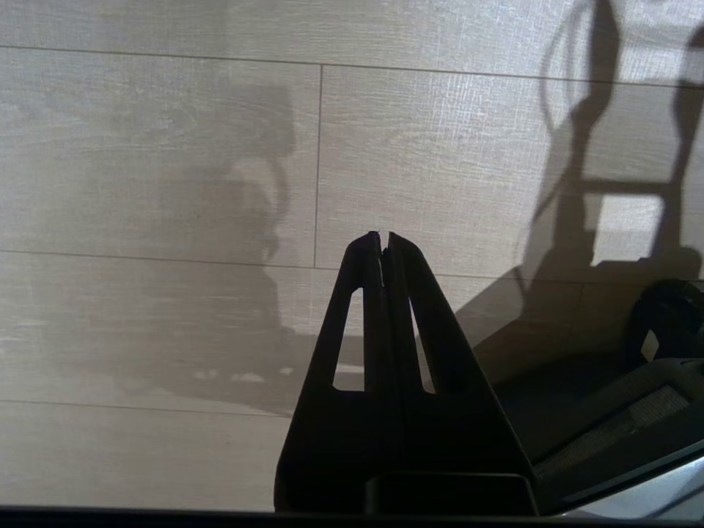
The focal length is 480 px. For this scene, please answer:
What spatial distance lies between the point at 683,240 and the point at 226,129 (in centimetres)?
47.4

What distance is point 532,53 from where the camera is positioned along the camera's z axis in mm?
428

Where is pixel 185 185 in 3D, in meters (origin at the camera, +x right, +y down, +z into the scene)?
(-0.166, -0.079, 0.473)

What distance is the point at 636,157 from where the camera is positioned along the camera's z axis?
463mm

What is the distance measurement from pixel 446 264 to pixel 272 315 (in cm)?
19.8

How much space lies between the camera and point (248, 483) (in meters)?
0.628

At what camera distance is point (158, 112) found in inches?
17.60

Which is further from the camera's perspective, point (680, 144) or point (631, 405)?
point (680, 144)

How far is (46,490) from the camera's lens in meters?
0.636

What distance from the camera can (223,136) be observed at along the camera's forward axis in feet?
1.494

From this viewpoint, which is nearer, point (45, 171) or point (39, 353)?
point (45, 171)

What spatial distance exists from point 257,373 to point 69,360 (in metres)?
0.225

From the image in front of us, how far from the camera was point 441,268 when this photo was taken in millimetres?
508

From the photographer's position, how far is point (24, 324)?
0.537 meters

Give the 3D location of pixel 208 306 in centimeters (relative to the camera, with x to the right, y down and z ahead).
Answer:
(-15.8, 4.7, 52.5)

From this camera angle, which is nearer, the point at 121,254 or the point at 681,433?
the point at 681,433

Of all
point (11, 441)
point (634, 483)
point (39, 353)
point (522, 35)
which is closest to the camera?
point (634, 483)

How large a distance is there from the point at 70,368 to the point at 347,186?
1.311ft

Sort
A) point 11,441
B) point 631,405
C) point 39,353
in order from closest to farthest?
point 631,405 → point 39,353 → point 11,441

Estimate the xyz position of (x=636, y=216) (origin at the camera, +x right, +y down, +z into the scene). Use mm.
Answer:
(288, -48, 487)

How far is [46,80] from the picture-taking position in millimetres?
436

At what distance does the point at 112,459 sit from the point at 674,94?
29.74 inches

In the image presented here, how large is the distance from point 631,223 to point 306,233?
0.330 m
